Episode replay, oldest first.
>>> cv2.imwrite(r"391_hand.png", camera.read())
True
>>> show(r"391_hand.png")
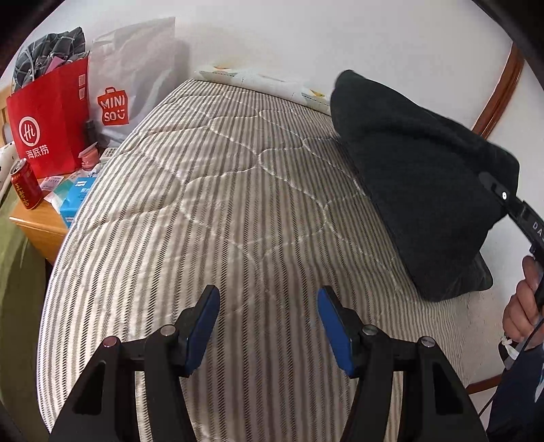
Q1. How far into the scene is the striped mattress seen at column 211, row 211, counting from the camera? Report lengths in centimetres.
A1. 17.7

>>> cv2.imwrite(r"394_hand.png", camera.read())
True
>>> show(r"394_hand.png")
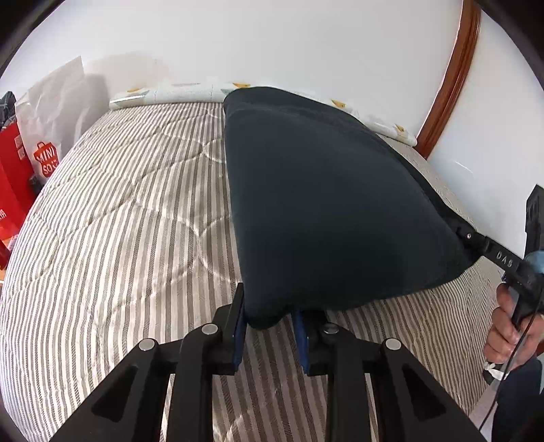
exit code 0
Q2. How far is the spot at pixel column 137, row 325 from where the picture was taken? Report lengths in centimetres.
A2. 11.5

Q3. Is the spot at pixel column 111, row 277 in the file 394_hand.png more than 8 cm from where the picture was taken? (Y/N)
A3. Y.

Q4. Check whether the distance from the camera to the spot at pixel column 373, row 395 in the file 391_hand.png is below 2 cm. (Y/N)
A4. N.

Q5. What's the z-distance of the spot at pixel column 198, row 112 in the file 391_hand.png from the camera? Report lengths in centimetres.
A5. 27.9

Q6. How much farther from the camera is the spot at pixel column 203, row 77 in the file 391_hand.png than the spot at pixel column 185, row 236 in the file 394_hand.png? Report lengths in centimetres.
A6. 19.3

